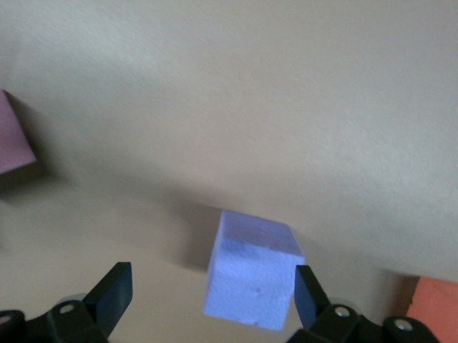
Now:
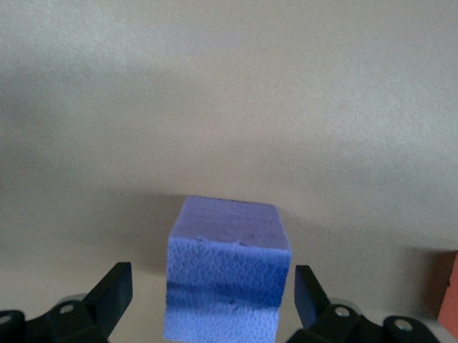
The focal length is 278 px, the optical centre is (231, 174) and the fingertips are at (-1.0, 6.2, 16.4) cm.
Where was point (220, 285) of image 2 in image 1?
[252, 277]
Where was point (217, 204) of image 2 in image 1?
[247, 219]
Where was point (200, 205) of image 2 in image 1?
[235, 218]
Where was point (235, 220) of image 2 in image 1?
[262, 232]
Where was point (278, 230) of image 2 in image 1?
[293, 242]
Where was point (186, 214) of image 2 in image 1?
[226, 223]
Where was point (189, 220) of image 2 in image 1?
[230, 227]
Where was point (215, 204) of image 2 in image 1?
[245, 218]
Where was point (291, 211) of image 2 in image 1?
[300, 231]
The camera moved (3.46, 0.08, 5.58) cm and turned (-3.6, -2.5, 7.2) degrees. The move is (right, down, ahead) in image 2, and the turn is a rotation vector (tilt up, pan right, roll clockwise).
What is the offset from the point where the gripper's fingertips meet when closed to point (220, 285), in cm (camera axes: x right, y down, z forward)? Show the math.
Same point in image 1: (252, 277)
Lens distortion: small
With the camera's turn undone = (252, 277) rotated by (3.6, 2.5, -7.2) degrees = (275, 254)
Shift in x = 275 − 220 = 55 px
Pixels from centre = 275 − 231 = 44 px
Depth = (focal length × move right − pixels from centre × move ahead) ÷ shift = (278 × 3.46 − 44 × 5.58) ÷ 55 = (961.88 − 245.52) ÷ 55 = 716.36 ÷ 55 = 13.0 cm
Right of the camera = (x − centre x) × depth ÷ focal length = (220 − 231) × 13.0 ÷ 278 = -0.5 cm
Down from the camera = (y − centre y) × depth ÷ focal length = (285 − 174) × 13.0 ÷ 278 = 5.2 cm
Offset = (right, down, depth) − fingertips = (-0.5, 5.2, 13.0) − (-1.0, 6.2, 16.4) = (0.5, -1.0, -3.4) cm
Between the fingers? maybe
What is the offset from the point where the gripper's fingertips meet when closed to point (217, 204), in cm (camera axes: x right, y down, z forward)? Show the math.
Same point in image 1: (247, 219)
Lens distortion: small
With the camera's turn undone = (247, 219) rotated by (3.6, 2.5, -7.2) degrees = (263, 198)
Shift in x = 263 − 217 = 46 px
Pixels from centre = 263 − 231 = 32 px
Depth = (focal length × move right − pixels from centre × move ahead) ÷ shift = (278 × 3.46 − 32 × 5.58) ÷ 46 = (961.88 − 178.56) ÷ 46 = 783.32 ÷ 46 = 17.0 cm
Right of the camera = (x − centre x) × depth ÷ focal length = (217 − 231) × 17.0 ÷ 278 = -0.9 cm
Down from the camera = (y − centre y) × depth ÷ focal length = (204 − 174) × 17.0 ÷ 278 = 1.8 cm
Offset = (right, down, depth) − fingertips = (-0.9, 1.8, 17.0) − (-1.0, 6.2, 16.4) = (0.1, -4.4, 0.6) cm
Between the fingers? no
